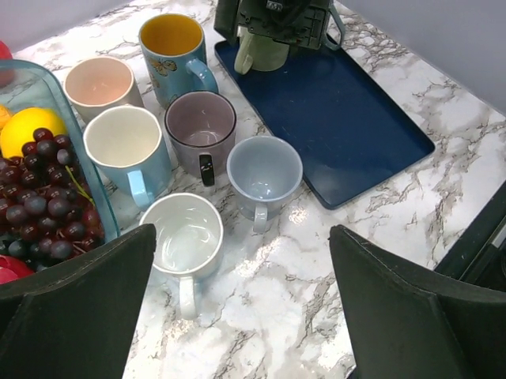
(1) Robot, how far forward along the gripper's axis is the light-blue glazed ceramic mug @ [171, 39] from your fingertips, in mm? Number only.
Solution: 361
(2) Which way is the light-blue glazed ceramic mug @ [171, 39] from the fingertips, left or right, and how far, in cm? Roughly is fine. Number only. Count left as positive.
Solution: +11
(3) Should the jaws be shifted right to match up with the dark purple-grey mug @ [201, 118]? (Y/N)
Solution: N
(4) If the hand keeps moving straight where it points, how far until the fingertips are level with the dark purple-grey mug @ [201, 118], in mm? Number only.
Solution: 277
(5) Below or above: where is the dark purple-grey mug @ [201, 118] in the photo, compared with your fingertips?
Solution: above
